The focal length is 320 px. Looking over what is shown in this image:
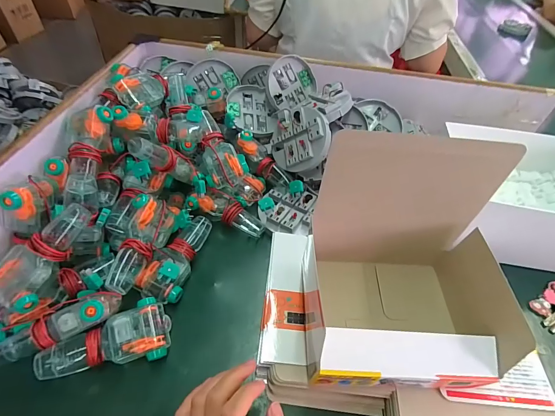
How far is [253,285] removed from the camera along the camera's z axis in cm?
43.0

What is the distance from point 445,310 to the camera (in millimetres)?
373

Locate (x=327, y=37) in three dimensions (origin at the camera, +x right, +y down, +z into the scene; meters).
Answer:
(0.128, -0.440, 0.817)

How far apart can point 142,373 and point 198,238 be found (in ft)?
0.559

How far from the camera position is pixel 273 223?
0.471 m

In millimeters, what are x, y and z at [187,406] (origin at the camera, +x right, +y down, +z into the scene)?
(-81, 178, 284)

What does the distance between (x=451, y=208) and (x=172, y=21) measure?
1.547m

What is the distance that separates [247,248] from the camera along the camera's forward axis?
0.463 m

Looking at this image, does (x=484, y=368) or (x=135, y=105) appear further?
(x=135, y=105)

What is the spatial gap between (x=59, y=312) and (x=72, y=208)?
11.1 centimetres

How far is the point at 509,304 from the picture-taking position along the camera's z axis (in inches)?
11.67

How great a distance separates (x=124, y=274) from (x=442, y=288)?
379 mm

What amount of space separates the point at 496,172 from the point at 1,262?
0.510 metres

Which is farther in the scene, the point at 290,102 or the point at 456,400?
the point at 290,102

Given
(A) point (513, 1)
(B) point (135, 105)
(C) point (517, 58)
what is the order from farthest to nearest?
(C) point (517, 58), (A) point (513, 1), (B) point (135, 105)

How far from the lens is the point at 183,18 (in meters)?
1.437

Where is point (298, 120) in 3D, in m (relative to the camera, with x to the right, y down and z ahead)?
(0.034, -0.138, 0.499)

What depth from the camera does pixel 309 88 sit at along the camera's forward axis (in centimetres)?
59.8

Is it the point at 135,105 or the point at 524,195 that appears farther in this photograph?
the point at 524,195

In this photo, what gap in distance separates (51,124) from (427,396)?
0.540m

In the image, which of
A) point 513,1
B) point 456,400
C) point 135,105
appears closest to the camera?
point 456,400

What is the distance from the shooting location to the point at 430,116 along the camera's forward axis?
25.45 inches

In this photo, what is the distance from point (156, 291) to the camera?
39.3 cm
